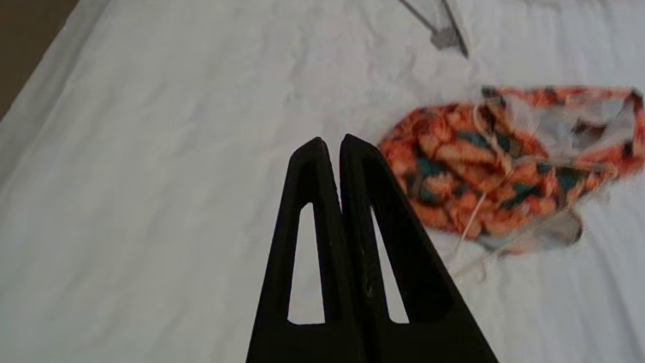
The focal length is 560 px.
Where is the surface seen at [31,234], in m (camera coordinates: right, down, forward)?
(-0.338, 0.061, 0.621)

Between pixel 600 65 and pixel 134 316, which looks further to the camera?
pixel 600 65

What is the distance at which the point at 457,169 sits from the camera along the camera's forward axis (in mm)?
841

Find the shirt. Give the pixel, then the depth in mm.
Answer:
[490, 174], 854 mm

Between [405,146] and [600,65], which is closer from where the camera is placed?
[405,146]

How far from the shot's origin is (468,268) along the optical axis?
80.8cm

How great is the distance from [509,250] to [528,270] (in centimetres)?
3.9

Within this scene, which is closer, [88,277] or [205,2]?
[88,277]

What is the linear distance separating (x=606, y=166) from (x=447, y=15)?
0.402m

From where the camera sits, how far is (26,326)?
1.877 ft

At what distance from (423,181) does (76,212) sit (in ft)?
1.544

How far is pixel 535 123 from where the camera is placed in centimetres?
93.5

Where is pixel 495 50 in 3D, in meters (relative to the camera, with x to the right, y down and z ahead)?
(0.332, -0.254, 1.091)

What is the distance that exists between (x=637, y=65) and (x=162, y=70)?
96.5cm

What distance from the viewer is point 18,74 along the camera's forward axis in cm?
142.8

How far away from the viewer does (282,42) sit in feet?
3.030

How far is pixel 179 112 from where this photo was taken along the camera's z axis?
788 mm

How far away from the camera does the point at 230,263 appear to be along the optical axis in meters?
0.698
